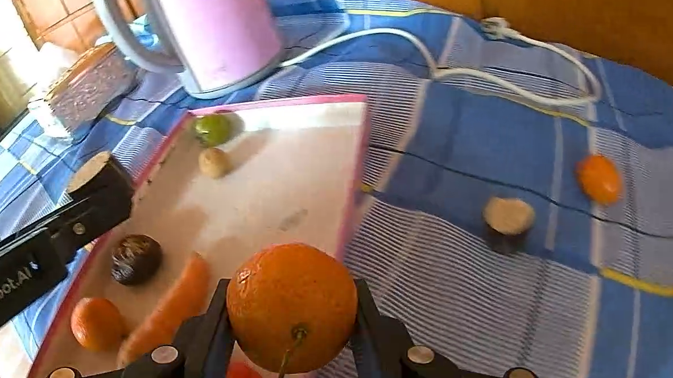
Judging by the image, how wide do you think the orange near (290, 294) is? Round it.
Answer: About 4 cm.
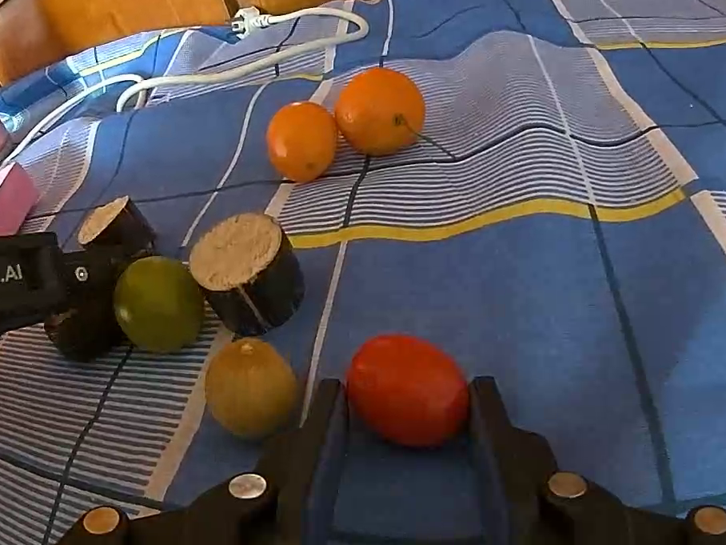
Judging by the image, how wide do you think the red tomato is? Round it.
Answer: About 3 cm.
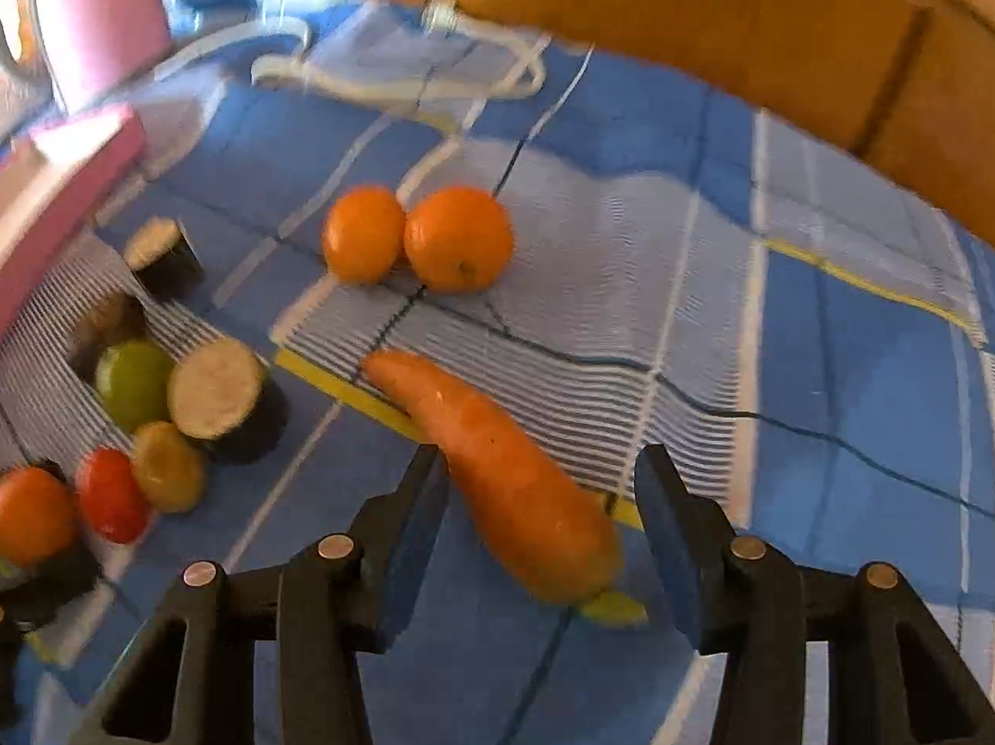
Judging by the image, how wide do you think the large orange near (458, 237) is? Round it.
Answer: About 4 cm.
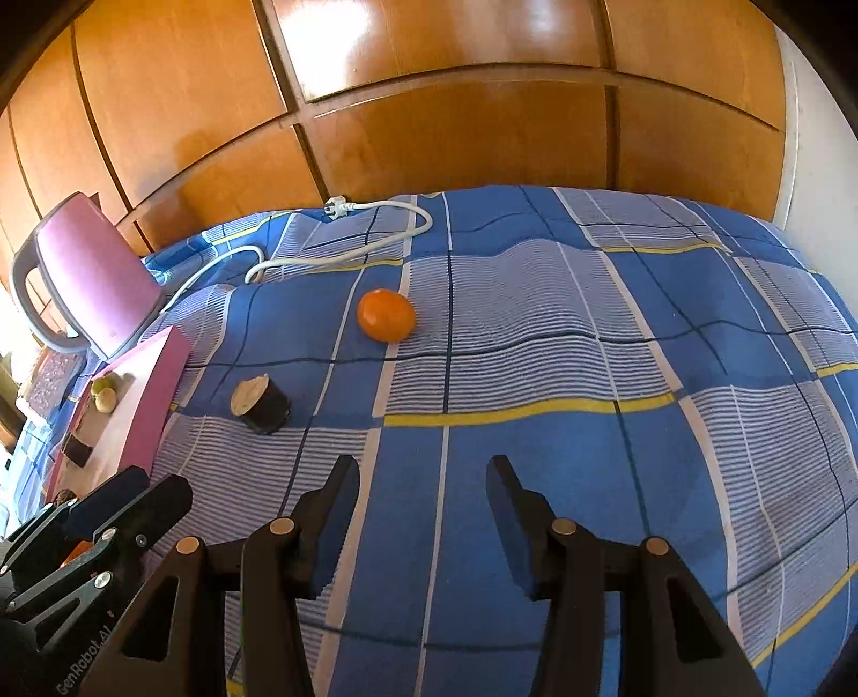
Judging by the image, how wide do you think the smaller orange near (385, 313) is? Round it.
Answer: About 4 cm.
